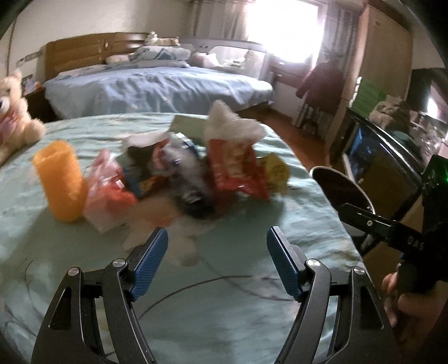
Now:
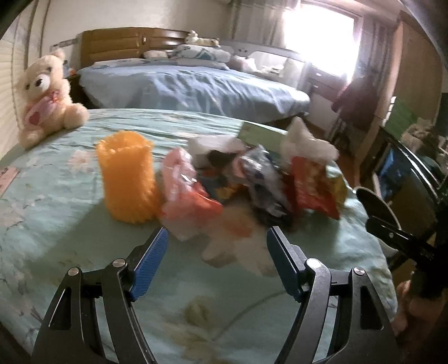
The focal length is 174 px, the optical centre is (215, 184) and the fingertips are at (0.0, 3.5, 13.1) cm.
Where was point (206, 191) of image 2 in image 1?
[125, 185]
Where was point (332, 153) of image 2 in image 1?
[259, 130]
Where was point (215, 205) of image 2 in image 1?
[127, 198]
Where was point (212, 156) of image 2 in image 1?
[131, 151]
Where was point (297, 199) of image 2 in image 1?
[216, 183]
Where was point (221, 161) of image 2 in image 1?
[143, 156]
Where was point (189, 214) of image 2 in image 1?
[104, 208]
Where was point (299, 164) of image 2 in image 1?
[215, 146]
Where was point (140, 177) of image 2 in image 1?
[65, 179]
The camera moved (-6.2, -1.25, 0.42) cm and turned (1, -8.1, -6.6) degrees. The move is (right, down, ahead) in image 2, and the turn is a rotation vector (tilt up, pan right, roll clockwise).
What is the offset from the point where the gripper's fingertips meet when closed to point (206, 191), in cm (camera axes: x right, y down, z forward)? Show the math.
In image 1: (125, 185)
Lens distortion: too large to triangulate
Depth ≈ 19.0 cm
Right of the camera = (x - centre x) × depth / focal length = (206 - 215) × 19.0 / 174 = -1.0 cm
Down from the camera = (y - centre y) × depth / focal length = (191 - 184) × 19.0 / 174 = 0.8 cm
Offset = (right, down, depth) - fingertips = (-1.0, 0.8, 19.0) - (0.0, 3.5, 13.1) = (-1.0, -2.7, 5.9) cm
Is that point where the fingertips would close? no
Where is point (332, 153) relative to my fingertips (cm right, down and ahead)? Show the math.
In image 1: (259, 130)
Lens distortion: too large to triangulate
Depth ≈ 17.8 cm
Right of the camera ≈ 14.6 cm
Down from the camera ≈ -3.9 cm
Offset = (right, down, depth) - fingertips = (14.6, -3.9, 17.8) - (0.0, 3.5, 13.1) = (14.6, -7.4, 4.7) cm
Is that point where the fingertips would close? no
